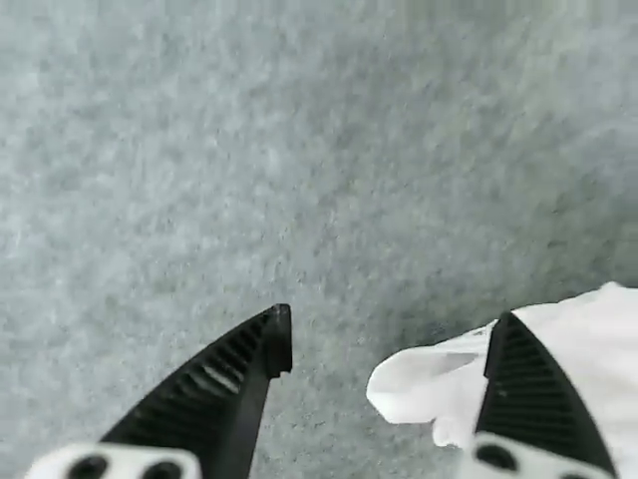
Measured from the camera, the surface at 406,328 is 0.20 meters away.
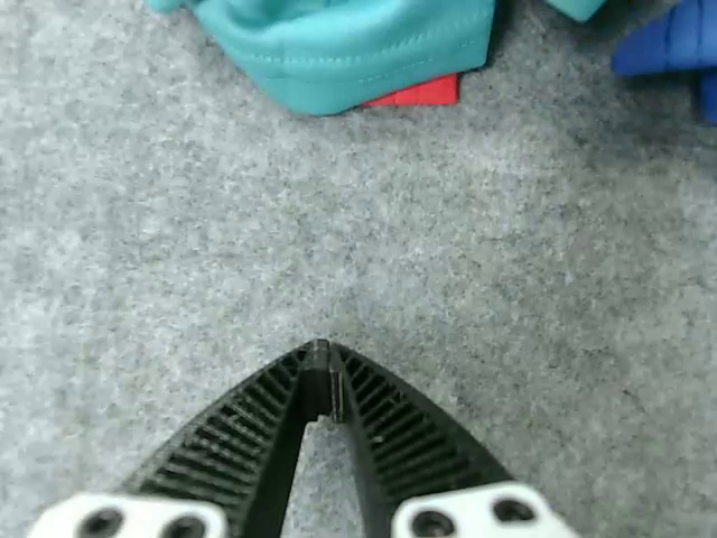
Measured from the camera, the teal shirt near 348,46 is 0.12 meters away.
